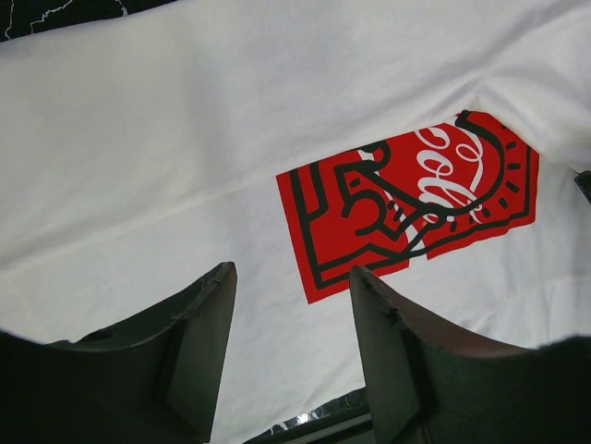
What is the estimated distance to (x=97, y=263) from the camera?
25.6cm

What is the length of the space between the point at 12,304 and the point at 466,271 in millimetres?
389

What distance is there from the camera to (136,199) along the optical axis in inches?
9.79

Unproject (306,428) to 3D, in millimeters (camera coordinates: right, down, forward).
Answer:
(10, 212, 373)

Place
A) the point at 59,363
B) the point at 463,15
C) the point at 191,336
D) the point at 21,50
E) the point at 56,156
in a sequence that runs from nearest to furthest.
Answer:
the point at 59,363, the point at 191,336, the point at 21,50, the point at 56,156, the point at 463,15

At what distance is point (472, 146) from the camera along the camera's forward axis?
1.038 ft

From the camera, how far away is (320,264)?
12.25 inches

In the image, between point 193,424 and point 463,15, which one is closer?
point 193,424

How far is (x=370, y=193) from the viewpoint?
30.2cm

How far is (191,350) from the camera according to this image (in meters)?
0.089

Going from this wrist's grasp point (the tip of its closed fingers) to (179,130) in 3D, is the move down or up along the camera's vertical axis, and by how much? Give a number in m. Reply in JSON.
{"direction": "up", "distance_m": 0.083}

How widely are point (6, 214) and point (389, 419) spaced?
0.258m

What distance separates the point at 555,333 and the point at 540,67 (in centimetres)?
32.1

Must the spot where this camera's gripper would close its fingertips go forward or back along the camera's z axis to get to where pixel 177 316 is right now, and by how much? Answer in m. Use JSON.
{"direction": "back", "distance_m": 0.062}

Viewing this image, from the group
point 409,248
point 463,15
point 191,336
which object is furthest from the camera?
point 409,248

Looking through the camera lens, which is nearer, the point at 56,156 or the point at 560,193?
the point at 56,156

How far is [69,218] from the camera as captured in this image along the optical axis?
0.240 m

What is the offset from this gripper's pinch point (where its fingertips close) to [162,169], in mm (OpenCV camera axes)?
(-90, -58, 98)

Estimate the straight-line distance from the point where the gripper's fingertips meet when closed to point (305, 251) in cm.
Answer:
15.3

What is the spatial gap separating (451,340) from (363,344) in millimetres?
54

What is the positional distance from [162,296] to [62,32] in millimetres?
184

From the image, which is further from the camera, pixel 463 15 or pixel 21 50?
pixel 463 15

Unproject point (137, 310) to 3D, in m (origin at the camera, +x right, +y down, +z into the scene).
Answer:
(-0.123, 0.065, 0.277)

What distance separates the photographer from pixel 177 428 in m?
0.081

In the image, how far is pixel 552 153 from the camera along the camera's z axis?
0.343 m

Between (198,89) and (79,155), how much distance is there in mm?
87

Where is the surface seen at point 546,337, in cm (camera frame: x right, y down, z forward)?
(30.6, 13.7, 43.8)
